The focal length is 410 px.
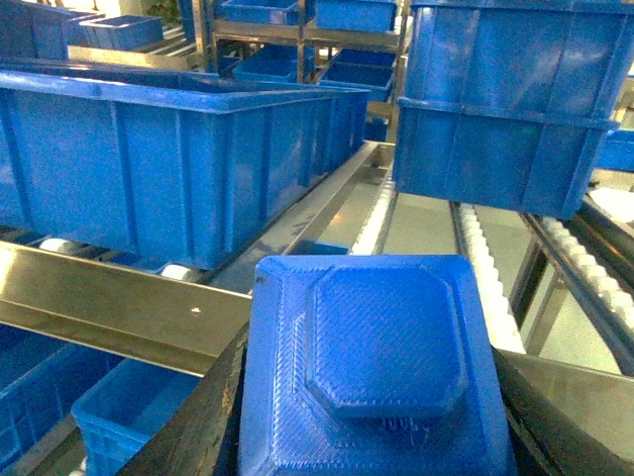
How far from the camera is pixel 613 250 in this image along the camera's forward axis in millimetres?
612

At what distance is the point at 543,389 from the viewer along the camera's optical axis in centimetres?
29.8

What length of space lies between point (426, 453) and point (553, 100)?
0.737 m

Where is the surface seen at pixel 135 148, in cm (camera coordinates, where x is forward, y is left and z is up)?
(38.5, 16.9, 8.4)

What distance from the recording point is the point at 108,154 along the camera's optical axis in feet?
1.292

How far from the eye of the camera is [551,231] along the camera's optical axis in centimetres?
67.2

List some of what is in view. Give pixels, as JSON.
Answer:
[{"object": "blue bin", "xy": [123, 423]}]

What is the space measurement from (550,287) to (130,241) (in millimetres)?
1029

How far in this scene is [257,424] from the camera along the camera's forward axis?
0.208 feet

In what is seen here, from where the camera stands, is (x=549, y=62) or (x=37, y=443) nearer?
(x=549, y=62)

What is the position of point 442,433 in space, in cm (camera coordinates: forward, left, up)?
(6.1, -1.9, -3.0)

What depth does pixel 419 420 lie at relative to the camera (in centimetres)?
6.1

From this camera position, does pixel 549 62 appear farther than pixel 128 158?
Yes

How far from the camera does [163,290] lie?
361 mm

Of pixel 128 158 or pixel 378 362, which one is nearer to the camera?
pixel 378 362

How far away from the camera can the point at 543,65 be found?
636 millimetres

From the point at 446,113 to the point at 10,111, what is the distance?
607 millimetres

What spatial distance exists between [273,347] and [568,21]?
743 millimetres
